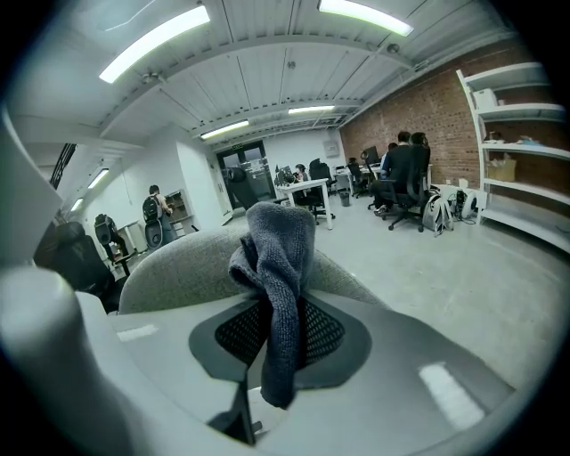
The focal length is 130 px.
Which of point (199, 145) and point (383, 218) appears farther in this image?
point (199, 145)

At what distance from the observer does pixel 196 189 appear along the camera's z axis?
284.5 cm

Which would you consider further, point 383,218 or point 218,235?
point 383,218

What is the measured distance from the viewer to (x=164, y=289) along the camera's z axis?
0.120 meters

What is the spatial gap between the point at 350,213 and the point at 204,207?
331.4 centimetres

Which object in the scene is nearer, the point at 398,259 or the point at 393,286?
the point at 393,286

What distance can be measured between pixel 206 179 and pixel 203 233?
409.4 centimetres

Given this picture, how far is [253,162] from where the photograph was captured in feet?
15.086

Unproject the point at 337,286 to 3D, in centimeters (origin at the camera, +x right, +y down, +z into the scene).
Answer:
(5.1, 5.9, 11.4)

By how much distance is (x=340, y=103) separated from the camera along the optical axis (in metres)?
2.785

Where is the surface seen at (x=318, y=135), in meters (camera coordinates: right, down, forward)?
(1.338, -3.255, 4.400)

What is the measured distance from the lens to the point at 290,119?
3.548 meters

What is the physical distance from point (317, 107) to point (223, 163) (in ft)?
11.789

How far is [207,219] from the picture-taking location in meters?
3.063

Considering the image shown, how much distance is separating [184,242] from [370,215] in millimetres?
2565

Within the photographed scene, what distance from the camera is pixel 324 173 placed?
7.460 ft

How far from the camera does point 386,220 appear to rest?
1.738m
